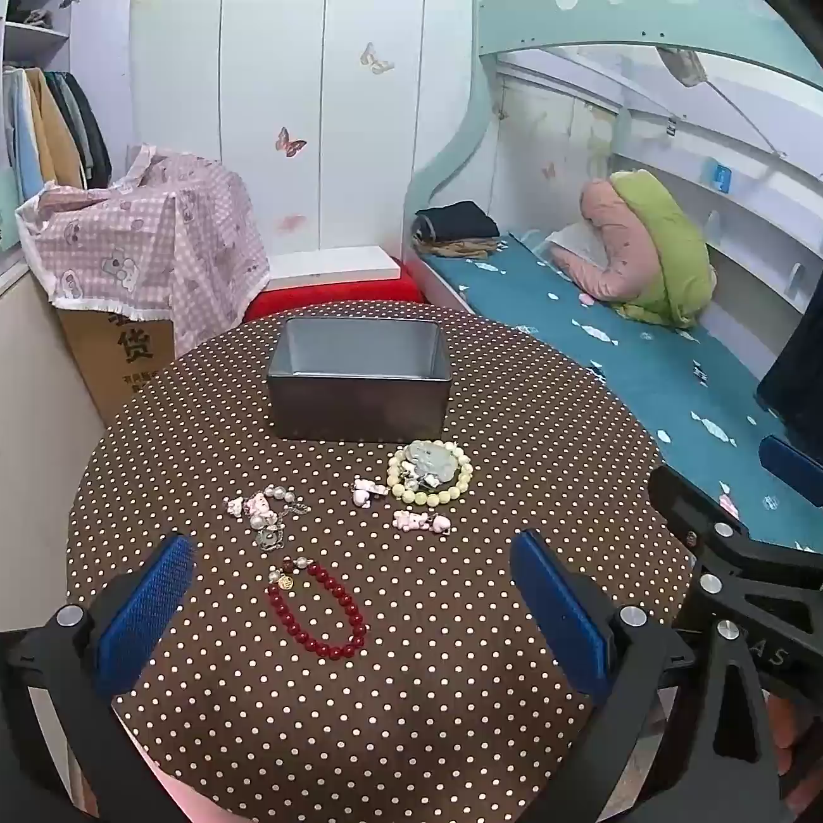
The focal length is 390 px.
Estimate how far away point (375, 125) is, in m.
1.287
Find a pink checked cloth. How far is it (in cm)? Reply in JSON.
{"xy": [165, 244], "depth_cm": 78.2}
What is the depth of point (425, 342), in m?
0.359
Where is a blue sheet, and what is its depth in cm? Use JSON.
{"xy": [658, 378], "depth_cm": 92.5}
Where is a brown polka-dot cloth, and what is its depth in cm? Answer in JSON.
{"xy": [454, 715], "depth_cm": 17.9}
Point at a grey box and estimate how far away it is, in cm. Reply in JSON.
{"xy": [345, 378], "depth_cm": 29.7}
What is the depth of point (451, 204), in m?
1.577
